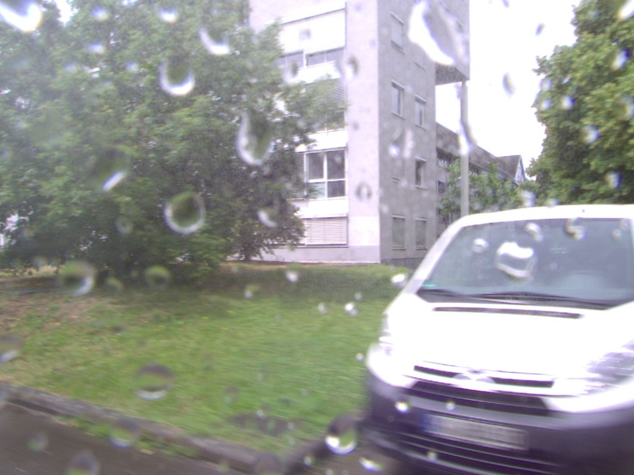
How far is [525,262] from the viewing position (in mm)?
5386

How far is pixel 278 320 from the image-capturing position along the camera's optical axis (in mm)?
7987

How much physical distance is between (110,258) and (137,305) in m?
2.94

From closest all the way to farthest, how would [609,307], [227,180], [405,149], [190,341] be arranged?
[609,307] → [190,341] → [227,180] → [405,149]

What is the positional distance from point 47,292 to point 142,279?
5.56 ft

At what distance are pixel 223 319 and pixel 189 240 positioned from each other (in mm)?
2780

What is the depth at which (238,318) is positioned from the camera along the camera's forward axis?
7992mm

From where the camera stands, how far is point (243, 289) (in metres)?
10.3

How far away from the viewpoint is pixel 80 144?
7838 millimetres

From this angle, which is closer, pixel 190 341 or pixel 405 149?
pixel 190 341

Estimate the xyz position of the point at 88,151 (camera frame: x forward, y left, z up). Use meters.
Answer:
(8.47, 3.86, 1.40)

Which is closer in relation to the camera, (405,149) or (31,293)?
(31,293)

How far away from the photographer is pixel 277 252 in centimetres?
2402

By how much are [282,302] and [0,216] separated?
18.6 feet

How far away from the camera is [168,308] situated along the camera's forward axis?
28.2 feet

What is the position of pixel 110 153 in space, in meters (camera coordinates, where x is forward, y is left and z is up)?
(7.71, 3.18, 1.25)

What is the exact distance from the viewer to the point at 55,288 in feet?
31.9

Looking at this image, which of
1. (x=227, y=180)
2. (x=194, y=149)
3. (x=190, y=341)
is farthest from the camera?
(x=227, y=180)

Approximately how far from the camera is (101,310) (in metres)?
8.28

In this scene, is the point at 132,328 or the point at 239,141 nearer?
the point at 132,328

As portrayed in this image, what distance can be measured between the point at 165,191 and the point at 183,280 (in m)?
2.02

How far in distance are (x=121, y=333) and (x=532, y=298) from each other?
6.18 meters

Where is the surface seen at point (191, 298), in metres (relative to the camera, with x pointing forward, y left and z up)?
(9.19, 2.34, -1.10)
